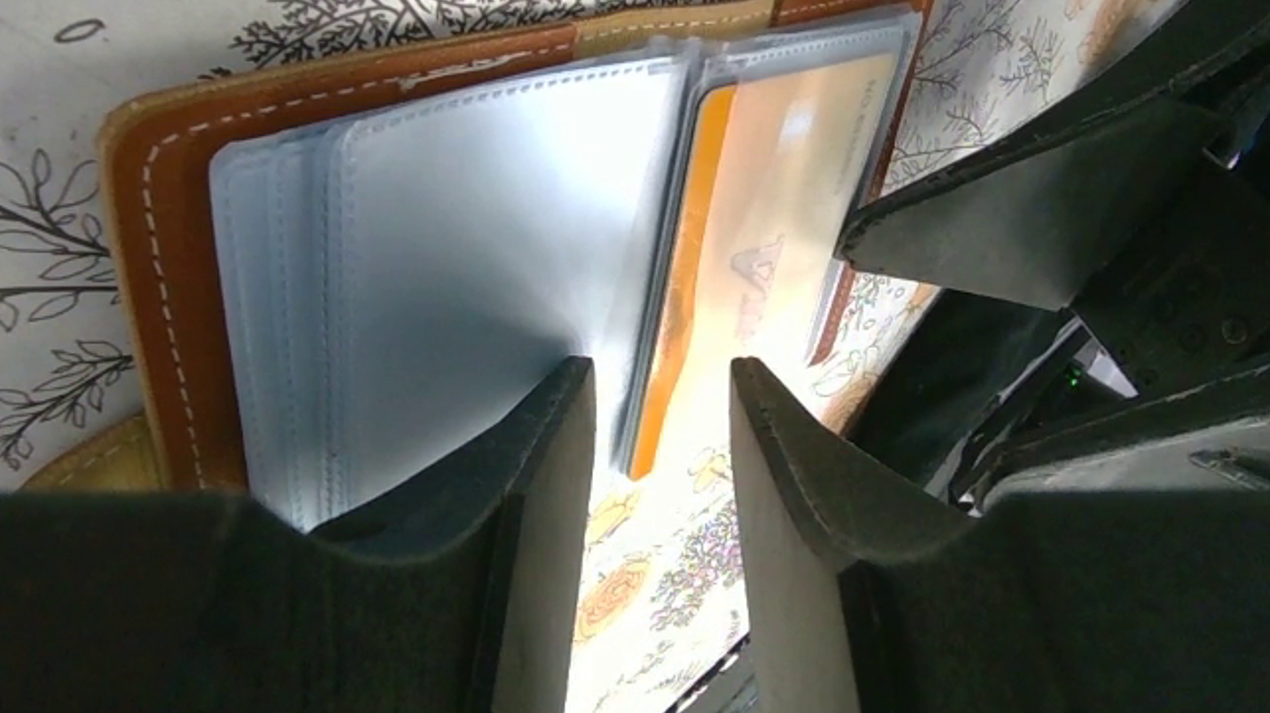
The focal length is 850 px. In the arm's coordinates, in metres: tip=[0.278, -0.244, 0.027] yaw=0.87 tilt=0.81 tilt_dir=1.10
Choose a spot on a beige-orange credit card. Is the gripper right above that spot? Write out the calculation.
Beige-orange credit card: at (785, 129)
Going straight down, the gripper lands at: (618, 331)
Error right in the image: about 0.039 m
Error up in the image: about 0.027 m
Image right, in the arm's axes = (cos(yaw), sin(yaw)) = (cos(0.87), sin(0.87)) = (0.645, 0.764)
Image up, in the arm's axes = (-sin(yaw), cos(yaw)) = (-0.764, 0.645)
Move = error right * image right + error up * image up = 0.039 * (0.645, 0.764) + 0.027 * (-0.764, 0.645) = (0.005, 0.047) m
Goal = tip + move = (0.278, -0.244) + (0.005, 0.047) = (0.283, -0.197) m
Length of the move = sqrt(0.005^2 + 0.047^2) = 0.047 m
Lined up (within 0.02 m)? 0.047 >= 0.02, so no
